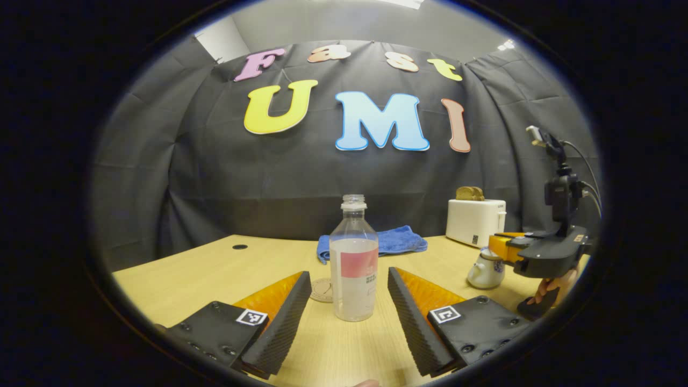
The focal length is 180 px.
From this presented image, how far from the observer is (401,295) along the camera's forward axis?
0.096m

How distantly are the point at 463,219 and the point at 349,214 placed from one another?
0.517 meters

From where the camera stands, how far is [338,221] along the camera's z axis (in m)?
0.652

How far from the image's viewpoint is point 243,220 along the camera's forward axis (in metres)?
0.653

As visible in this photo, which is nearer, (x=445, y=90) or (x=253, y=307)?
(x=253, y=307)

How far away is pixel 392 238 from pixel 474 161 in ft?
1.992

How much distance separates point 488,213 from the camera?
394 mm

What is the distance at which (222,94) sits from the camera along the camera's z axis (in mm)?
644

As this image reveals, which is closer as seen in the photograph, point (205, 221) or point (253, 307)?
point (253, 307)

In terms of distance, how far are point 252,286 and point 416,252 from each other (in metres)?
0.478

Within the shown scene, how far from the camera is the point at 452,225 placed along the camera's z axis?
575 millimetres

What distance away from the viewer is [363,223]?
0.701 ft

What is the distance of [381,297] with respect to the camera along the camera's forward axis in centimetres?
26.8

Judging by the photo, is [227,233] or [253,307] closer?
[253,307]

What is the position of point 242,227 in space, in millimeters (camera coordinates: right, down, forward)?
(-451, 154, 654)

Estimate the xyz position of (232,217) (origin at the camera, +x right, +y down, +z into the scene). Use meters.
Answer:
(-0.507, 0.110, 0.652)

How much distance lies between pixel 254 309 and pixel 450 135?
89.8 centimetres

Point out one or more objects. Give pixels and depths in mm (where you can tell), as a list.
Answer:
- uncapped clear water bottle (353, 264)
- small white teapot (485, 271)
- round coaster (322, 290): 293 mm
